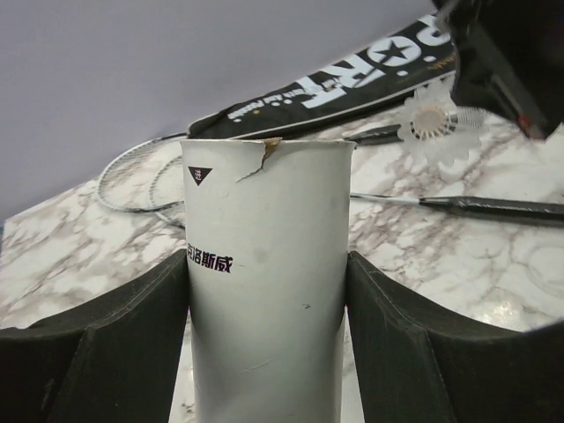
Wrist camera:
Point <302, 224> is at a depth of 11 centimeters.
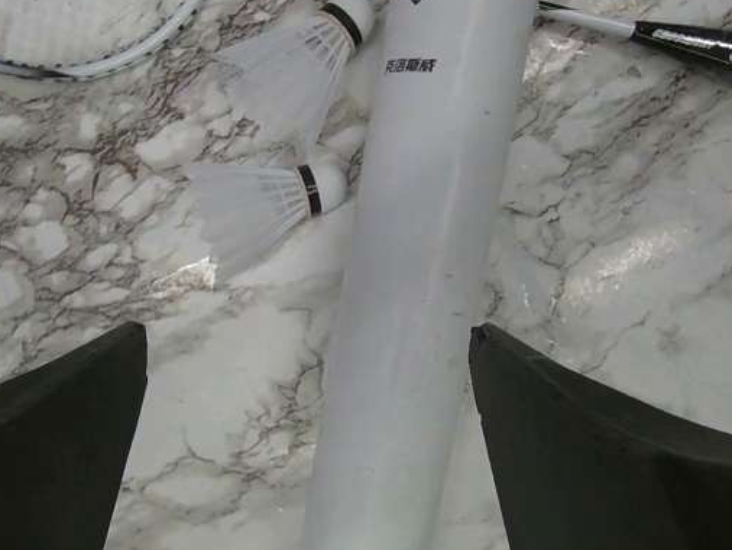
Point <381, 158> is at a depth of 25 centimeters.
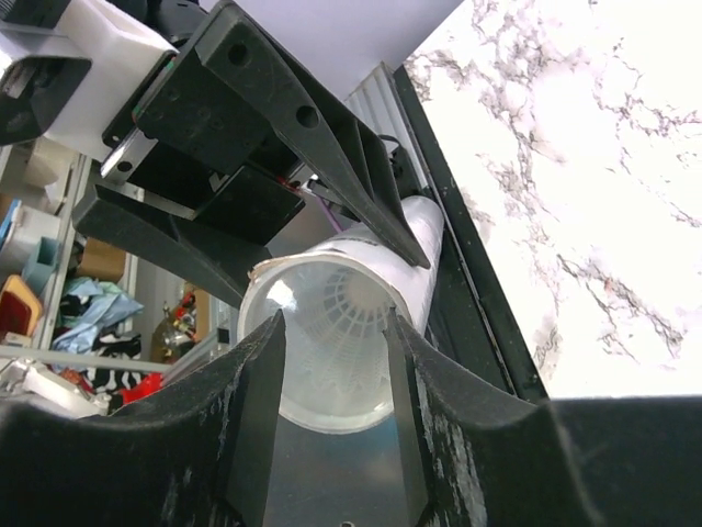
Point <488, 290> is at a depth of 47 centimeters.
